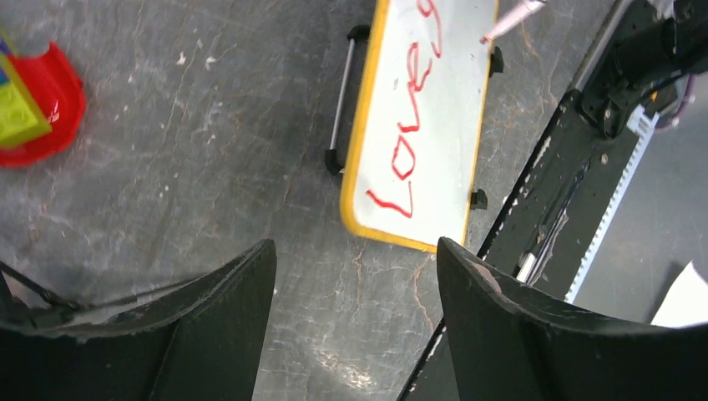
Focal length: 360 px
Please estimate how far the spot at pixel x=447, y=88 lies from the spot at pixel x=592, y=179. Report lengths in centimetres.
=> 26.4
How far is the spot at pixel x=688, y=226 from where the picture was taken (centimetres)?
=> 47.1
Estimate how far from the lens the spot at pixel x=682, y=291 is. Report lengths in centimetres.
=> 45.5
Measure how far the spot at pixel x=253, y=209 and the spot at pixel x=682, y=291 are from each other. Report lengths in centimetres.
=> 53.4
What's the depth to the spot at pixel x=253, y=209 (centimetres)?
=> 33.3
Looking at this photo, what's the depth of the spot at pixel x=340, y=144 (centimetres)?
=> 35.9
